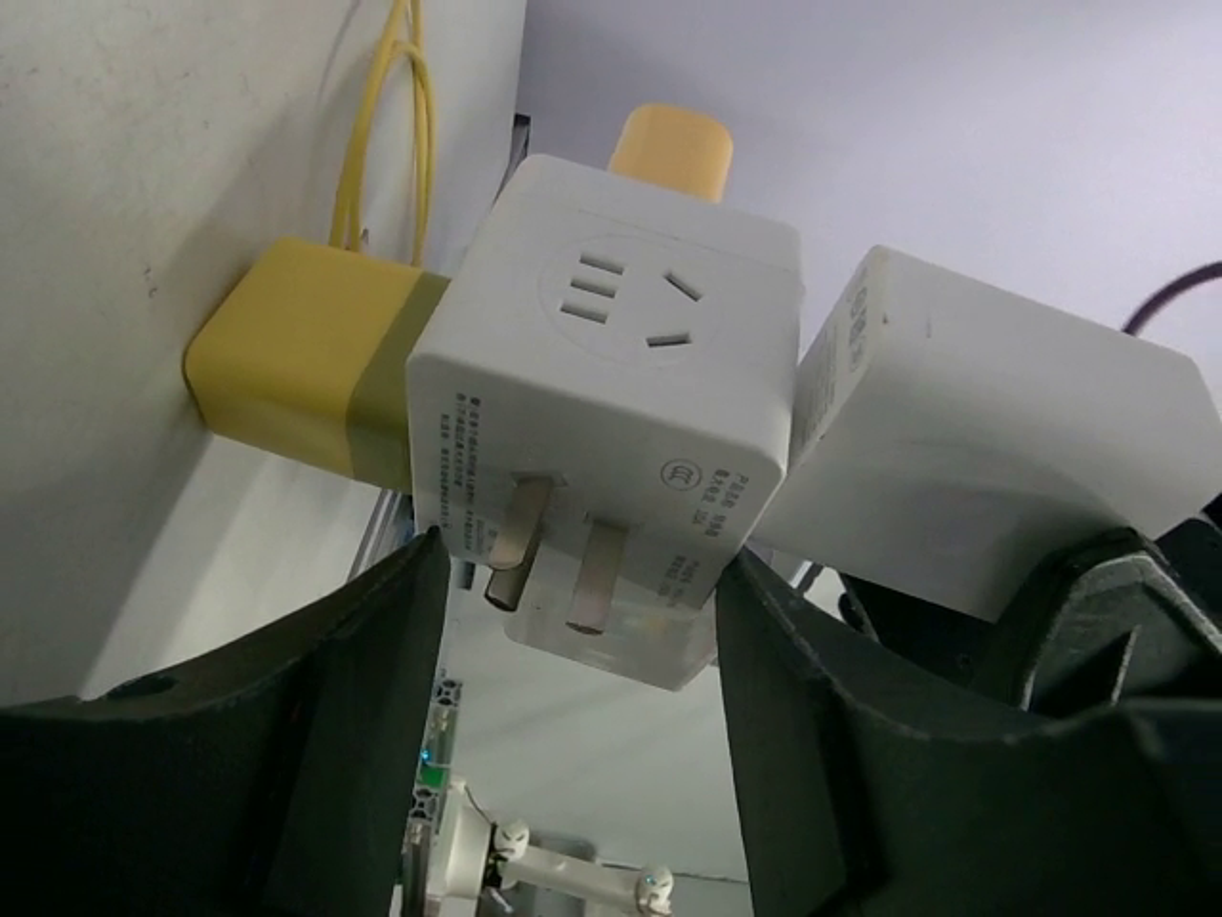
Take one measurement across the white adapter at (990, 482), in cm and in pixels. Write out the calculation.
Actual size ~ 5.6 cm
Opposite edges: (947, 605), (1053, 309)
Apparent size = sqrt((1053 - 947)**2 + (605 - 309)**2) = 314 px
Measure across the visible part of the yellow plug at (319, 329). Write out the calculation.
Actual size ~ 4.1 cm
Opposite edges: (290, 455), (338, 249)
Apparent size = sqrt((338 - 290)**2 + (455 - 249)**2) = 212 px
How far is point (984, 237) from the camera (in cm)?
67.0
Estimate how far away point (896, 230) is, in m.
0.67
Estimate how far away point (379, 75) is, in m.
0.19
